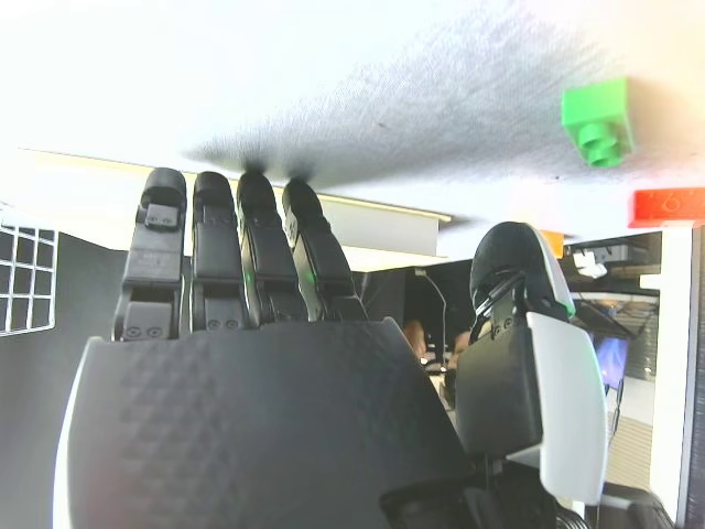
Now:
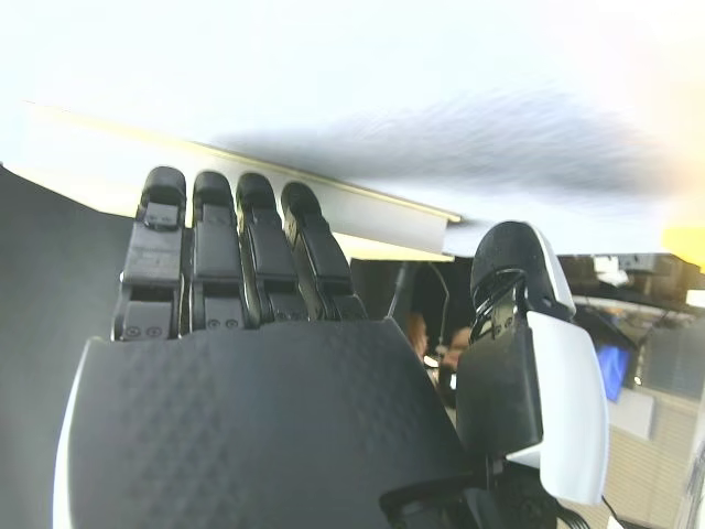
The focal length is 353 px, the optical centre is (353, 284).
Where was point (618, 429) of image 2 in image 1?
[628, 419]
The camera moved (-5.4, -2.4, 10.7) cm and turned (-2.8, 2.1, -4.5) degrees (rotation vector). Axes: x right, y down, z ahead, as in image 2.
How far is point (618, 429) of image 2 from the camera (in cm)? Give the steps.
Match in image 1: (628, 419)
Lens distortion: too large to triangulate
Depth by eye ~ 179.2 cm
